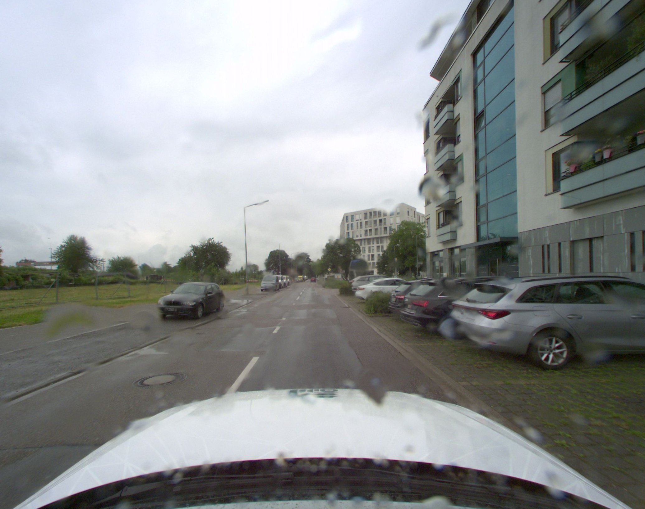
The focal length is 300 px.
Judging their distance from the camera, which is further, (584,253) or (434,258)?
(434,258)

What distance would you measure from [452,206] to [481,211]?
15.7 ft

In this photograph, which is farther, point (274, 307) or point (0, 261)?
point (0, 261)

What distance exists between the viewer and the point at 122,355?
20.0 ft

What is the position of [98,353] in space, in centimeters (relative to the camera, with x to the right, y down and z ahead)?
(-478, 208, 607)

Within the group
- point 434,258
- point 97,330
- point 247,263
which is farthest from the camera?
point 247,263

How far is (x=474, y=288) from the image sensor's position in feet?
20.1

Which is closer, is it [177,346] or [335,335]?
[177,346]

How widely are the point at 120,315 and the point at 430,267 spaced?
22742 millimetres

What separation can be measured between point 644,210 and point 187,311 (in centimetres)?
1544

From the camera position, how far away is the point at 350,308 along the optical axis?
15.1 metres

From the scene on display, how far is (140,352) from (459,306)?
670 cm

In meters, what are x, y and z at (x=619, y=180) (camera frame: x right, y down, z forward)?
(9.22, -2.25, 10.04)

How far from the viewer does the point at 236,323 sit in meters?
10.1

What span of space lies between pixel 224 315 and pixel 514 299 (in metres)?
10.7

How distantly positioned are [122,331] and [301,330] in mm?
5241

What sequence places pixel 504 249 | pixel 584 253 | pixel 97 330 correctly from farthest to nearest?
1. pixel 504 249
2. pixel 584 253
3. pixel 97 330

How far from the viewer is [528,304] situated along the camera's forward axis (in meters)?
5.03

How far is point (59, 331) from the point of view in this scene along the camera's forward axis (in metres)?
8.11

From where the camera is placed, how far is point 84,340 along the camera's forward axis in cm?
723

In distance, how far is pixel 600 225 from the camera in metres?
11.1

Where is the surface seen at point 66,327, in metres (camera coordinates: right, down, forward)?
(-7.85, 2.21, 8.75)

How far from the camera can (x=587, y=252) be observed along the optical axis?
11.7m
